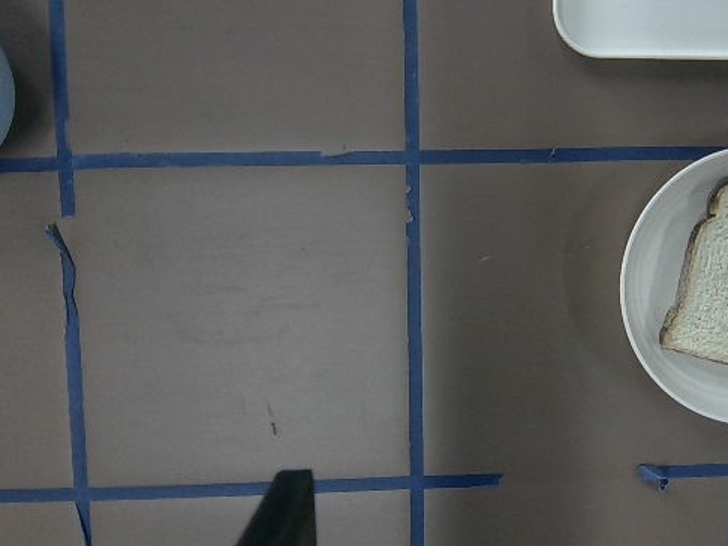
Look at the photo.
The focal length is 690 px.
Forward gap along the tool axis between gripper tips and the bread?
329 millimeters

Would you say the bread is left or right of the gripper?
Right

